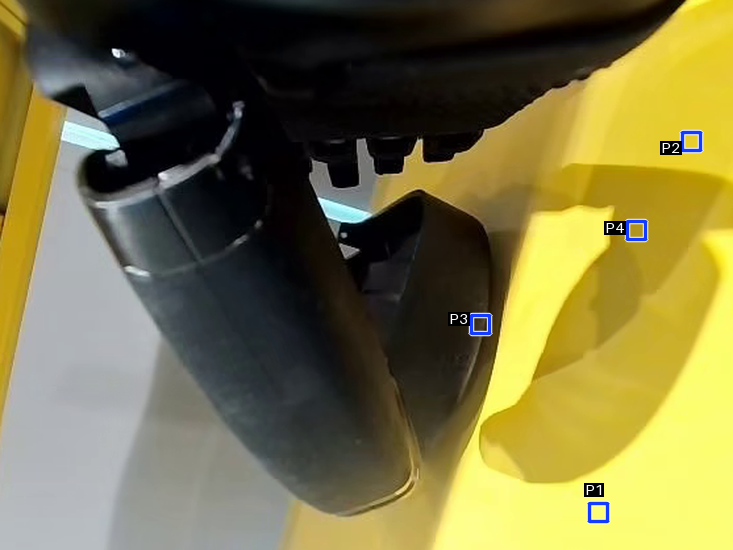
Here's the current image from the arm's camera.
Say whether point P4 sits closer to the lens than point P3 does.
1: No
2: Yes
2: Yes
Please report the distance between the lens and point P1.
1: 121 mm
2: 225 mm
1: 121 mm
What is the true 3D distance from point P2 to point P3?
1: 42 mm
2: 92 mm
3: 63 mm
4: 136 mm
2: 92 mm
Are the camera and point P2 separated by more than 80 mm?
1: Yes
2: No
1: Yes
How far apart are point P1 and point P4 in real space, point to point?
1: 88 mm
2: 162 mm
1: 88 mm
